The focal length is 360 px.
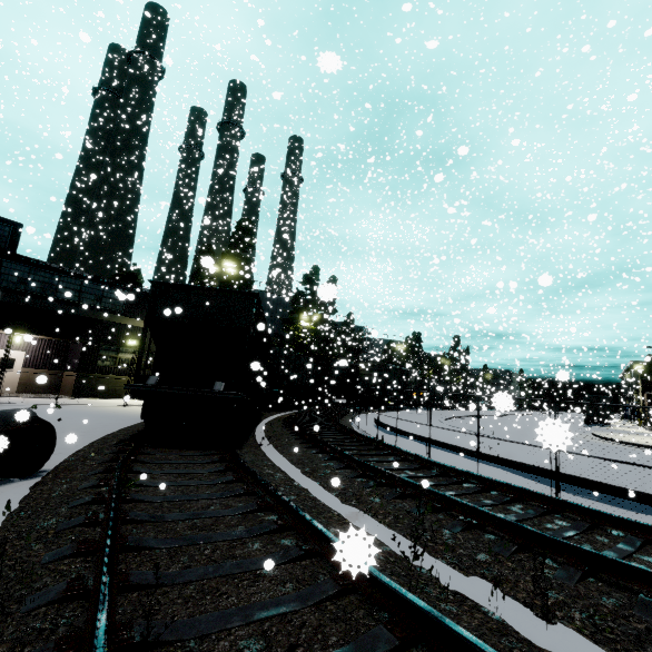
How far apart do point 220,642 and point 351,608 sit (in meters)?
1.09

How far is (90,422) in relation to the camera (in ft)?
42.8

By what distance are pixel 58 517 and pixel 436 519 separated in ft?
16.7

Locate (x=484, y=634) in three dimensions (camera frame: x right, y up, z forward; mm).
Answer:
(1290, -2506, 2890)

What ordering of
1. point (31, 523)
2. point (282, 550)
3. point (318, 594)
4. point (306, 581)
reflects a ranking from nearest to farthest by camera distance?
point (318, 594)
point (306, 581)
point (282, 550)
point (31, 523)

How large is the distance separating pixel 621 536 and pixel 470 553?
9.29 feet

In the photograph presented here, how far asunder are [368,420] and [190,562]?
25790 millimetres

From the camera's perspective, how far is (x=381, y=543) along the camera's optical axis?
15.2ft

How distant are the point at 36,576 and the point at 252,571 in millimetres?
1851

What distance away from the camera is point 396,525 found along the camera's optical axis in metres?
5.27

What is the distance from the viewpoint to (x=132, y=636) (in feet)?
7.89

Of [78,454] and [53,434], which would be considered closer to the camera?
[53,434]

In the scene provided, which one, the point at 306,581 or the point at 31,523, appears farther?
the point at 31,523

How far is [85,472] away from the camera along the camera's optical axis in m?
6.44

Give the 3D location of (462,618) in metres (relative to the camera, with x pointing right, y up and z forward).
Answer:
(1.19, -2.53, 3.09)

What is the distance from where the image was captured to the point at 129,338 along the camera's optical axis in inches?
976

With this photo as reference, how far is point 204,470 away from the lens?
716 centimetres

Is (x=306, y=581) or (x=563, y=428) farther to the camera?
(x=306, y=581)

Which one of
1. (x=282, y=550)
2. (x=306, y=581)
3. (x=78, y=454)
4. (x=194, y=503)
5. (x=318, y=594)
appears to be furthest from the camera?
(x=78, y=454)

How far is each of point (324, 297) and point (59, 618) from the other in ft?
10.0

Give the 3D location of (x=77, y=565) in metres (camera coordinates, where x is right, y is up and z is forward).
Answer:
(-2.29, -2.21, 3.35)

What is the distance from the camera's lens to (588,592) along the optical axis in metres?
3.62

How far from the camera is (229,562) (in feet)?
11.9
